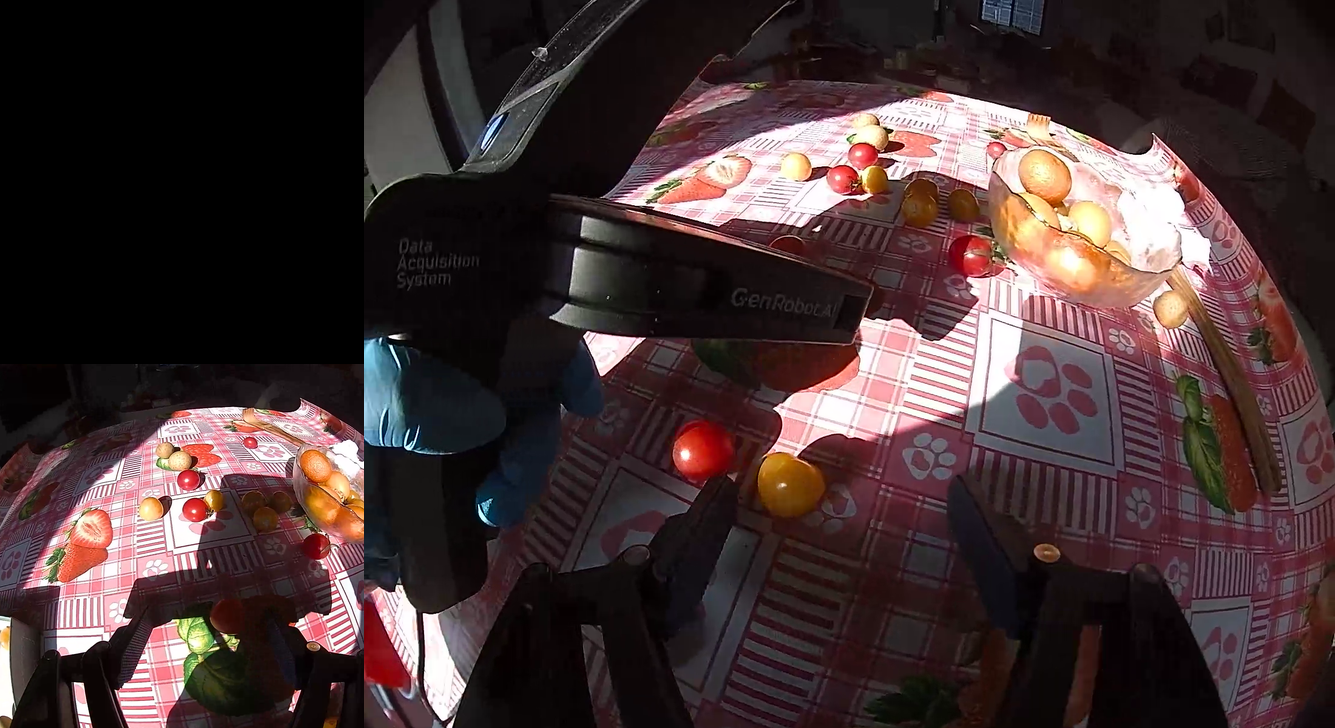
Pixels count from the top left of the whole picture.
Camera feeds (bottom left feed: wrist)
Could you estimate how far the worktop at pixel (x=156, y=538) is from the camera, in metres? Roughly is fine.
0.16 metres
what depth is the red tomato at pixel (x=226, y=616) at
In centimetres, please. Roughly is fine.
11 centimetres
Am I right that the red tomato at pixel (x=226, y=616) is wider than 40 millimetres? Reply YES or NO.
NO
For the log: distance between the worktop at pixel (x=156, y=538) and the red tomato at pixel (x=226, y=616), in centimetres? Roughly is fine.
9 centimetres
